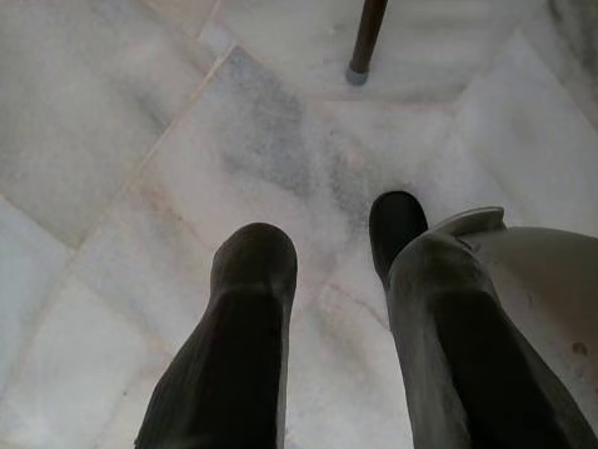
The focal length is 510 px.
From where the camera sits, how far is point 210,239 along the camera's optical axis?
643mm

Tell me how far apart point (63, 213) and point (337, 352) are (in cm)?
39.2

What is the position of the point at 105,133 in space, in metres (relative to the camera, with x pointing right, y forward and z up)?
(-0.241, 0.643, 0.114)

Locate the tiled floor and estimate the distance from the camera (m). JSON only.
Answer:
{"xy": [53, 129], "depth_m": 0.648}

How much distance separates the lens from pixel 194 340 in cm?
7.2

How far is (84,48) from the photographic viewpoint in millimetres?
637

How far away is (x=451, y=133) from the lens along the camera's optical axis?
610 mm

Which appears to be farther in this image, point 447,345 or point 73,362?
point 73,362

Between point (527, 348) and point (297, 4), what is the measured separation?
24.04 inches

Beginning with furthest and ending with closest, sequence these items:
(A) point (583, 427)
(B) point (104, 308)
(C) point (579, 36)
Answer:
1. (B) point (104, 308)
2. (C) point (579, 36)
3. (A) point (583, 427)

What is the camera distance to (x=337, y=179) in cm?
62.4

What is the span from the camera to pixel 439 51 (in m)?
0.60

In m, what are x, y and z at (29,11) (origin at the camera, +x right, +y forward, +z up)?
(-0.332, 0.640, 0.262)

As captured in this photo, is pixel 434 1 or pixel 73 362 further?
pixel 73 362

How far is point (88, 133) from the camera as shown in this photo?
2.115 ft

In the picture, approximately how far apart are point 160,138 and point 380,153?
0.889 feet

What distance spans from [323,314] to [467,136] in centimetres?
27.9

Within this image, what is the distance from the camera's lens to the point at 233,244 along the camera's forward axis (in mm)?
97
